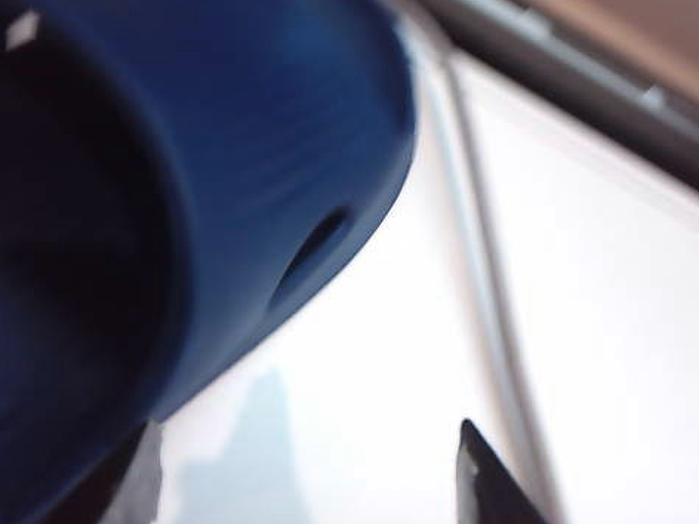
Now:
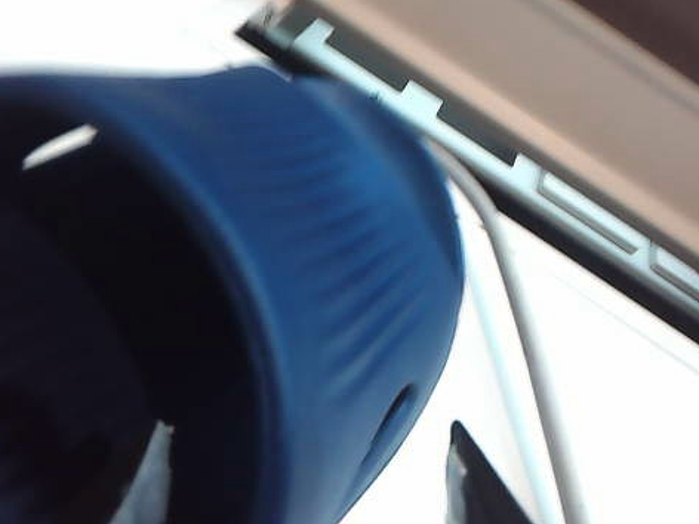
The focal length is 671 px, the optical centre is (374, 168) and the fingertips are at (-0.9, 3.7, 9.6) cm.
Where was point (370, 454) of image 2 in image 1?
[289, 274]
